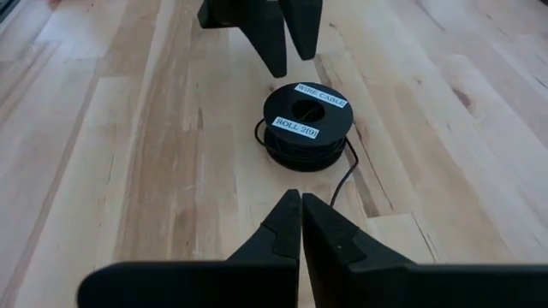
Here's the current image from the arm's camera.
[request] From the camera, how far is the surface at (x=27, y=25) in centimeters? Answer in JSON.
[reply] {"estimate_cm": 33}
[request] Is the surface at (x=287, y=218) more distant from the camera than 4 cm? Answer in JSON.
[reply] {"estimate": true}
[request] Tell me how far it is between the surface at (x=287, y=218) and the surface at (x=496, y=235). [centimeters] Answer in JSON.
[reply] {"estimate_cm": 19}
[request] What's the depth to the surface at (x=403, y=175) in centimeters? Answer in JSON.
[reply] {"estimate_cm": 22}
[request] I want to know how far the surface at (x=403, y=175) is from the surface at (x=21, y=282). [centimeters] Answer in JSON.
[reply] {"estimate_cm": 27}
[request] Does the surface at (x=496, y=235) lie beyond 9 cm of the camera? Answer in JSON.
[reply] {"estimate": true}
